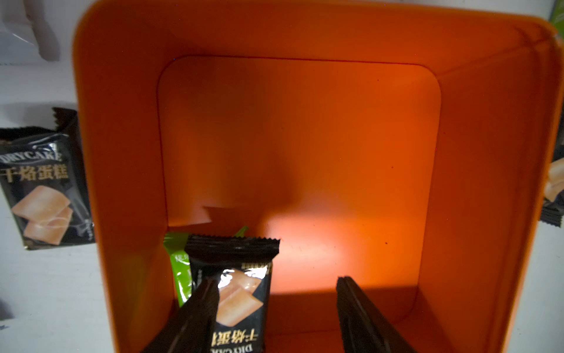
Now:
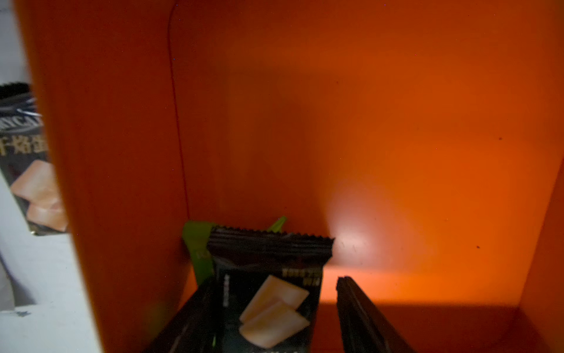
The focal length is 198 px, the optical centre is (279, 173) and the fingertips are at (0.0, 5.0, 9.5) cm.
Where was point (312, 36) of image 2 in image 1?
[264, 95]
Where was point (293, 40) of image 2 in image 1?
[250, 97]
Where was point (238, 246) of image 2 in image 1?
[209, 249]
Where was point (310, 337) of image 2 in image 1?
[264, 316]
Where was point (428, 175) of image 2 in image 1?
[347, 192]
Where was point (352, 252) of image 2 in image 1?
[299, 251]
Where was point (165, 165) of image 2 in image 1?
[152, 190]
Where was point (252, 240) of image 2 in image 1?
[220, 243]
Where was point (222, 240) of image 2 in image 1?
[197, 244]
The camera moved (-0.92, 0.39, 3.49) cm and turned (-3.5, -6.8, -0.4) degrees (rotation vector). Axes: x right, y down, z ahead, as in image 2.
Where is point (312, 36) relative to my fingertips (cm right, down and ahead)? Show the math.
Same point in image 1: (264, 95)
Lens distortion: small
Without the rotation = (264, 95) rotated by (3.5, 6.8, 0.4) degrees = (288, 81)
Disparity in y = 81 - 36 = 45 px
Pixels from centre = 81 - 173 = -92 px
Depth = (focal length * move down - pixels from centre * move ahead) / disparity = (198 * 0.39 - (-92) * 3.49) / 45 = (77.22 - (-321.08)) / 45 = 398.3 / 45 = 8.9 cm
Right of the camera: about 1.5 cm
Down from the camera: about -5.7 cm
From the fingertips = (right, down, depth) - fingertips = (1.5, -5.7, 8.9) - (0.0, 5.0, 9.5) = (1.5, -10.7, -0.6) cm
Would closing now pinch that exact spot? no
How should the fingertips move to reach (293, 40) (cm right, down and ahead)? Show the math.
Same point in image 1: (250, 97)
Lens distortion: small
Without the rotation = (250, 97) rotated by (3.5, 6.8, 0.4) degrees = (274, 84)
Disparity in y = 84 - 40 = 44 px
Pixels from centre = 84 - 173 = -89 px
Depth = (focal length * move down - pixels from centre * move ahead) / disparity = (198 * 0.39 - (-89) * 3.49) / 44 = (77.22 - (-310.61)) / 44 = 387.83 / 44 = 8.8 cm
Right of the camera: about 0.6 cm
Down from the camera: about -5.5 cm
From the fingertips = (right, down, depth) - fingertips = (0.6, -5.5, 8.8) - (0.0, 5.0, 9.5) = (0.6, -10.5, -0.7) cm
Would closing now pinch that exact spot? no
